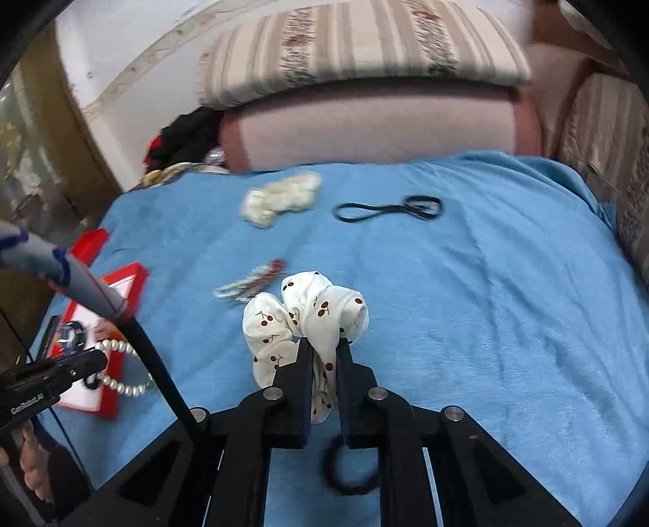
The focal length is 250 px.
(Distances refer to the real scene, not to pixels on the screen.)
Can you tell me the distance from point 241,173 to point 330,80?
0.319 m

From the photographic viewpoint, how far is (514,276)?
8.21 inches

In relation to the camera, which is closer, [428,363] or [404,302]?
[428,363]

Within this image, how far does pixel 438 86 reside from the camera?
343 mm

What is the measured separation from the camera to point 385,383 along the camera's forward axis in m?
0.192

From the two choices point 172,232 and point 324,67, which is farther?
point 172,232

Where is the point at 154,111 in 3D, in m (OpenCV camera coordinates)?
(-0.692, -0.706, 0.691)

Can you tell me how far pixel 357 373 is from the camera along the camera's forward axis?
94 mm

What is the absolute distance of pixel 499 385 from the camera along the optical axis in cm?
15.8

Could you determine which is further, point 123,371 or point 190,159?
point 190,159

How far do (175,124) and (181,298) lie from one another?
0.718 metres

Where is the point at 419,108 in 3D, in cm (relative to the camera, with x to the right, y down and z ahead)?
(19.9, -34.3, 38.3)

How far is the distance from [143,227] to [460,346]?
664 mm

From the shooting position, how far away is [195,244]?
389 mm

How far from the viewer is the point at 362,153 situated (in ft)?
1.569

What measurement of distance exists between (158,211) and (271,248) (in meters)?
0.414

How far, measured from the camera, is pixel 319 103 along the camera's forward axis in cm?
42.9

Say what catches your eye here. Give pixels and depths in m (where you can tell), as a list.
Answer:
- red-rimmed white tray (130, 271): 0.359 m
- white cherry-print scrunchie (308, 312)
